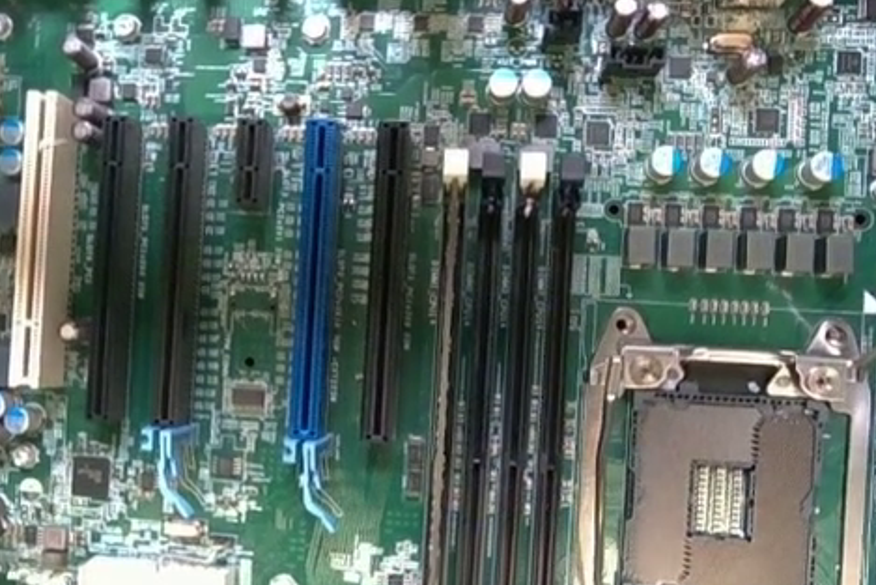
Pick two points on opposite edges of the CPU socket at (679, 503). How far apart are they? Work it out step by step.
Actual size ≈ 7.8 cm
Opposite edges: (578, 498), (865, 514)
Size in pixels = sqrt((865 - 578)^2 + (514 - 498)^2) = 287 px
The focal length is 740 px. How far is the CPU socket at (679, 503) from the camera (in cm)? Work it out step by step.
Distance from the camera = focal length * actual size / size in pixels = 740 * 7.8 / 287 = 20.1 cm
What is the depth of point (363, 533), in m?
0.215
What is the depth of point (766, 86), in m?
0.205
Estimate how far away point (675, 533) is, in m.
0.204
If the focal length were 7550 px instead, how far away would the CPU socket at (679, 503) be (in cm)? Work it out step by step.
Distance from the camera = focal length * actual size / size in pixels = 7550 * 7.8 / 287 = 205.2 cm
